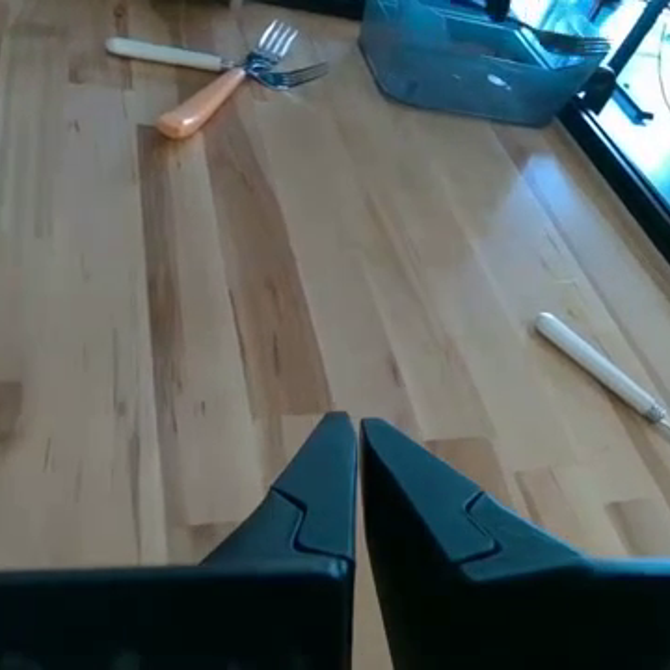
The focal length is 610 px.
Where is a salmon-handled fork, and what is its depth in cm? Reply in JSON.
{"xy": [183, 120], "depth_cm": 40.0}
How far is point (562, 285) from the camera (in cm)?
42.3
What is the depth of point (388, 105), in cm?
51.7
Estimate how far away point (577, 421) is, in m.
0.345
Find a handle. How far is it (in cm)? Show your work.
Pixel: (551, 328)
Endpoints: (537, 316), (661, 417)
Apparent span = √((661 - 537)² + (417 - 316)²) = 160 px
True span ≈ 9.3 cm
Distance = focal length · true span / apparent span = 610 · 9.3 / 160 = 35.5 cm
